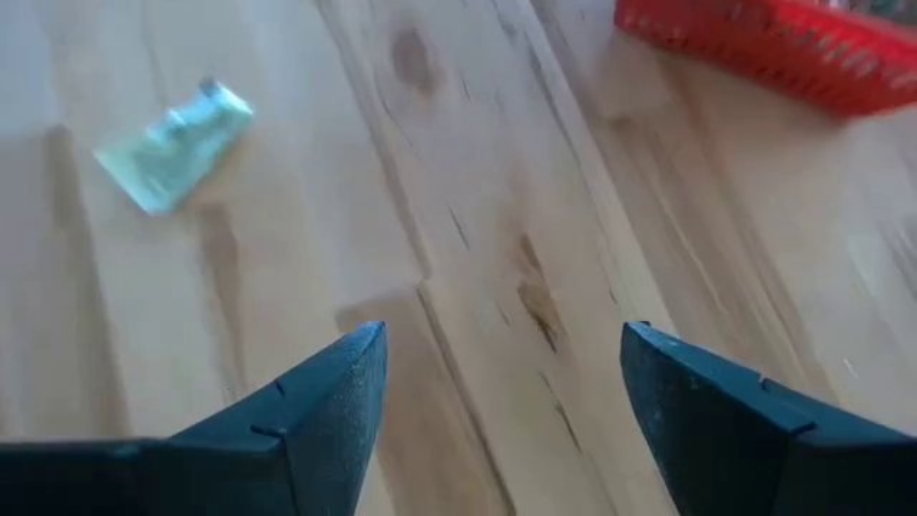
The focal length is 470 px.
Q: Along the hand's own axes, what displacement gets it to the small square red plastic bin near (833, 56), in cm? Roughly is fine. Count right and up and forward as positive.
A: [+13, +7, +10]
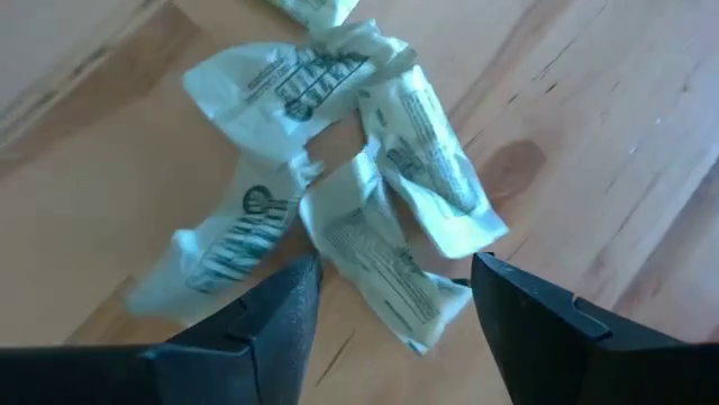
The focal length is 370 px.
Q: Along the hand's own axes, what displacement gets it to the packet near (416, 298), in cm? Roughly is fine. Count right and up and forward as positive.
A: [+0, -1, +0]
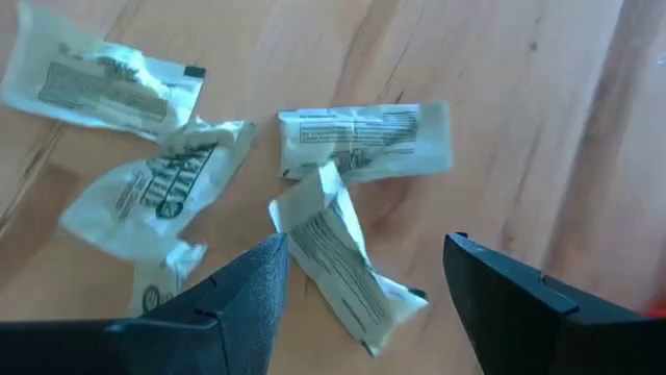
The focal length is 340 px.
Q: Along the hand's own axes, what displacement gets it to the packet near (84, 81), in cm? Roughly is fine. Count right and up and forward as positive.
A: [-10, +5, +2]
